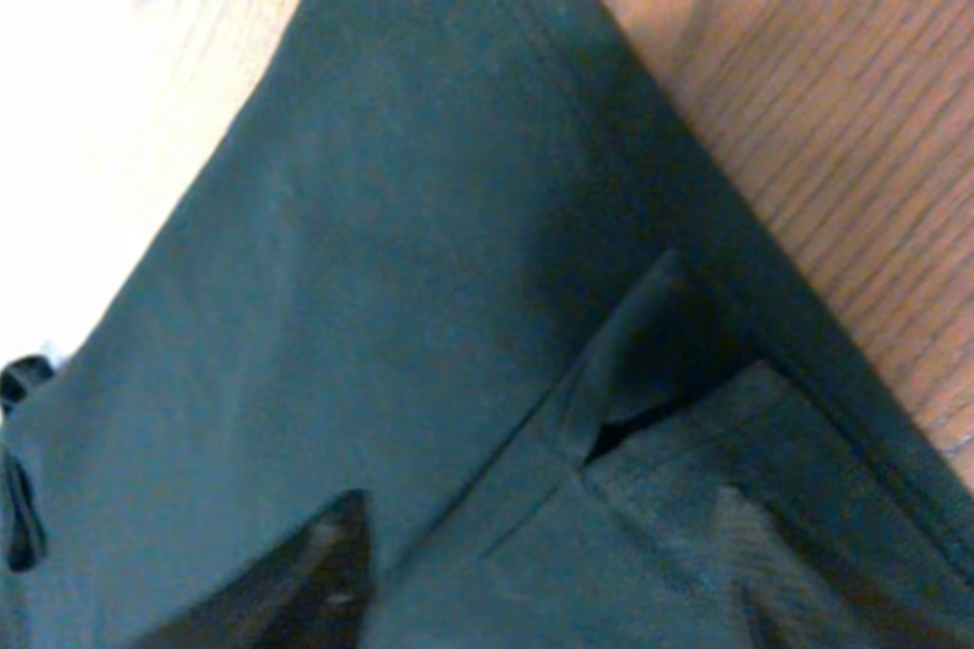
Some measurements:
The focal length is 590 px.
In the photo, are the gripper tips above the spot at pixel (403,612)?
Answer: Yes.
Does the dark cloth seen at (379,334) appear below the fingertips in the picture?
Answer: No.
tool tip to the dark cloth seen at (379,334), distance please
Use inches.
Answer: It measures 4.3 in.
